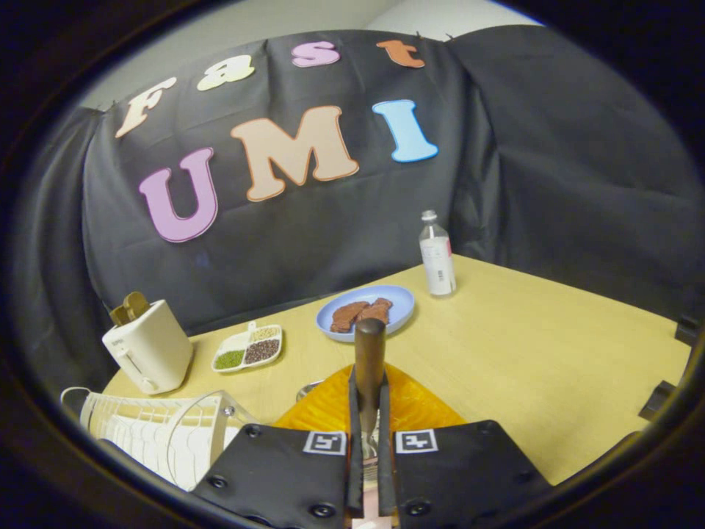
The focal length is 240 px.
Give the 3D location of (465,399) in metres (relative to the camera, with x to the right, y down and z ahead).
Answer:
(0.124, 0.172, 0.204)

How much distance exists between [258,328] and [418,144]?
833mm

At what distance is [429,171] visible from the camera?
0.761 metres

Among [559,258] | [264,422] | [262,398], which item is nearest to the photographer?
[264,422]

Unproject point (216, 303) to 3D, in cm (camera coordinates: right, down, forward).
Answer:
(-46.6, 14.3, 71.4)

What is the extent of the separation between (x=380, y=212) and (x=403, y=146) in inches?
11.47

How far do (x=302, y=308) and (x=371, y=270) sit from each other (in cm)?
29.1

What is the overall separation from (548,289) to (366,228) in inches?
22.48

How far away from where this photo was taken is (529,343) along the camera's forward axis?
0.249 meters

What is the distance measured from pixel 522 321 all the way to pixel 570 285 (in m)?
0.642

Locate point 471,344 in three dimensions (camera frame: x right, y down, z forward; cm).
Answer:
(17.2, 13.2, 29.9)

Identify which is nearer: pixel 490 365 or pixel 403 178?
pixel 490 365

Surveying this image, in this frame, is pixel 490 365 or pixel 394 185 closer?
pixel 490 365

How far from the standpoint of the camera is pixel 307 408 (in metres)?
0.085

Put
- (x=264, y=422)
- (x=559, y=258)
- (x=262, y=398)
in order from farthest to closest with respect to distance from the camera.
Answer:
(x=559, y=258) > (x=262, y=398) > (x=264, y=422)

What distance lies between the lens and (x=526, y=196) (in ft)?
2.388

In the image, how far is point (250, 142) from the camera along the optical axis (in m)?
0.620

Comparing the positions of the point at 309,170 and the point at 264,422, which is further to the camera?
the point at 309,170

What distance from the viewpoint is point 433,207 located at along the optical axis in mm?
778

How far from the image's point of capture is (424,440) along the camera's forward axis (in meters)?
0.056

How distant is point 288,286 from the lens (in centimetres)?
76.5

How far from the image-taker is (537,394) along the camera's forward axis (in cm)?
16.3

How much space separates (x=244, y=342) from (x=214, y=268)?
363mm
